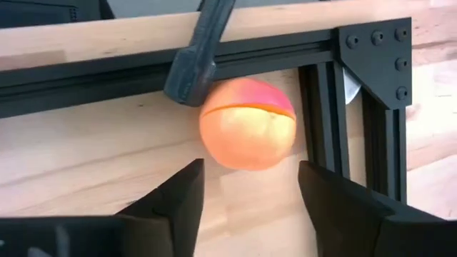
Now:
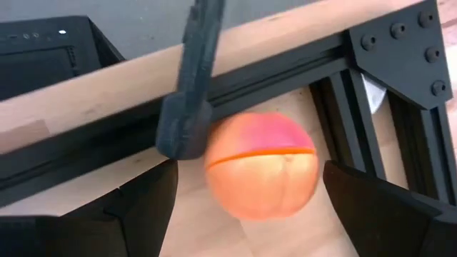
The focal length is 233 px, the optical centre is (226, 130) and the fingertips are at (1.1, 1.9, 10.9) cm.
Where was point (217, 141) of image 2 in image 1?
[215, 95]
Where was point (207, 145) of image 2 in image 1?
[206, 99]
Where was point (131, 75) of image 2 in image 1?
[149, 28]
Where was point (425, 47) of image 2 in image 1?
[397, 57]
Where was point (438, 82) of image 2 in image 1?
[402, 88]
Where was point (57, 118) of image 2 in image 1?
[77, 50]
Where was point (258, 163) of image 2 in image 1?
[249, 113]
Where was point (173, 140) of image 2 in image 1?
[180, 85]
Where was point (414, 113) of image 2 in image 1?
[380, 112]
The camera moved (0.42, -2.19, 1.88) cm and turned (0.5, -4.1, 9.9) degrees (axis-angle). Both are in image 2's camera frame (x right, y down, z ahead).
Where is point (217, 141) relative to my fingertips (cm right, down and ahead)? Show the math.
Same point in image 1: (215, 95)
Lens distortion: small
Without the rotation = (215, 95) rotated by (-0.5, 4.1, -9.9) degrees = (226, 98)
Shift in y = 98 - 141 = -43 px
Pixels from centre = 98 - 130 = -32 px
Depth = (focal length * move down - pixels from centre * move ahead) / shift = (233 * (-2.19) - (-32) * 1.88) / (-43) = (-510.27 - (-60.16)) / (-43) = -450.11 / (-43) = 10.5 cm
Right of the camera = (x - centre x) * depth / focal length = (217 - 226) * 10.5 / 233 = -0.4 cm
Down from the camera = (y - centre y) * depth / focal length = (141 - 130) * 10.5 / 233 = 0.5 cm
From the fingertips = (right, down, depth) - fingertips = (-0.4, 0.5, 10.5) - (1.1, 1.9, 10.9) = (-1.5, -1.4, -0.4) cm
Would the fingertips close on that exact spot? maybe
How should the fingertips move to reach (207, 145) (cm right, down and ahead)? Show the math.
Same point in image 1: (206, 99)
Lens distortion: small
Without the rotation = (206, 99) rotated by (-0.5, 4.1, -9.9) degrees = (218, 104)
Shift in y = 104 - 145 = -41 px
Pixels from centre = 104 - 130 = -26 px
Depth = (focal length * move down - pixels from centre * move ahead) / shift = (233 * (-2.19) - (-26) * 1.88) / (-41) = (-510.27 - (-48.88)) / (-41) = -461.39 / (-41) = 11.3 cm
Right of the camera = (x - centre x) * depth / focal length = (207 - 226) * 11.3 / 233 = -0.9 cm
Down from the camera = (y - centre y) * depth / focal length = (145 - 130) * 11.3 / 233 = 0.7 cm
From the fingertips = (right, down, depth) - fingertips = (-0.9, 0.7, 11.3) - (1.1, 1.9, 10.9) = (-2.0, -1.2, 0.4) cm
Would the fingertips close on that exact spot? maybe
